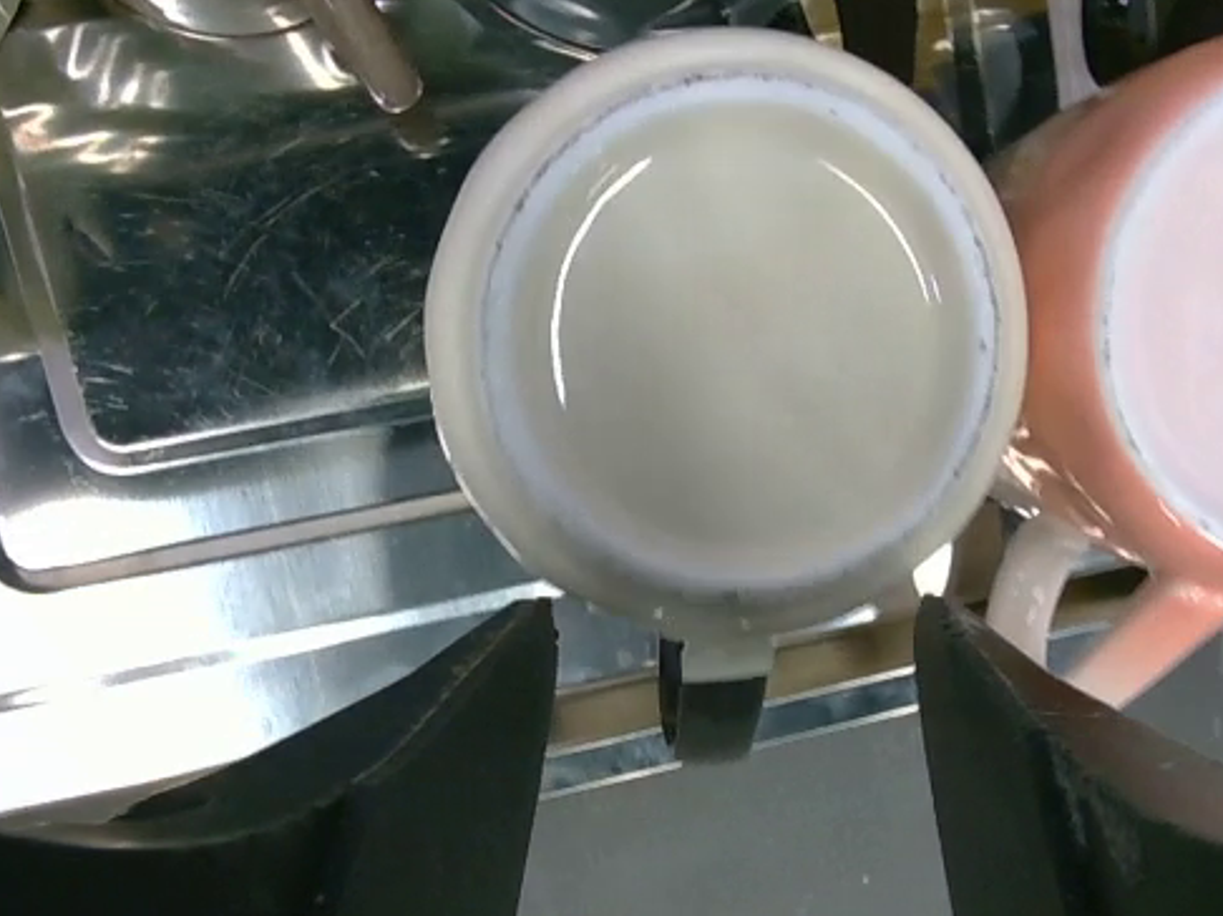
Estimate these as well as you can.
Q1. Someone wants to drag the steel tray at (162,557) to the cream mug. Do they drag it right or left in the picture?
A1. right

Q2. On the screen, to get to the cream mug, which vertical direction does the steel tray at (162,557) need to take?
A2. up

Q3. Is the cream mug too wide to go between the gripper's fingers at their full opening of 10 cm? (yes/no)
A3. no

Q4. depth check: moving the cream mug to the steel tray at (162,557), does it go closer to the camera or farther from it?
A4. farther

